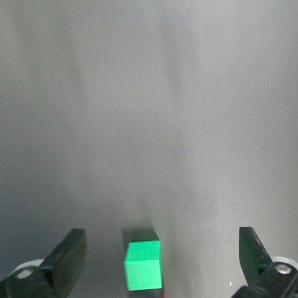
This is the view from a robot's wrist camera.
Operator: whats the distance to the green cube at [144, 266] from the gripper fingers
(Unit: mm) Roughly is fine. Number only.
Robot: 112
